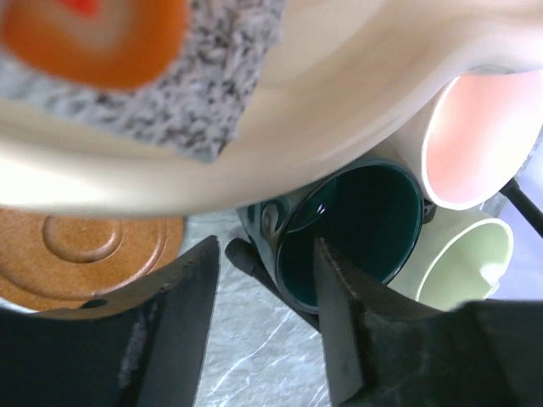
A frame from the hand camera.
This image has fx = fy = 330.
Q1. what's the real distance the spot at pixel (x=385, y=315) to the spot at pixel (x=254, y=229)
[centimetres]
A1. Roughly 12.8 cm

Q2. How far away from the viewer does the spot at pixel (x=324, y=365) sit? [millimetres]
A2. Roughly 351 mm

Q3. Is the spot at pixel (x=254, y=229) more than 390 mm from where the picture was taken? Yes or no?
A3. No

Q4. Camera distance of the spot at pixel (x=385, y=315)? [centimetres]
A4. Roughly 6.3 cm

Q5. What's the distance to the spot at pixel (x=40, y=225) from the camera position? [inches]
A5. Roughly 7.0 in

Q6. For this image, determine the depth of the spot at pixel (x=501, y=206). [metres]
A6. Roughly 0.365 m

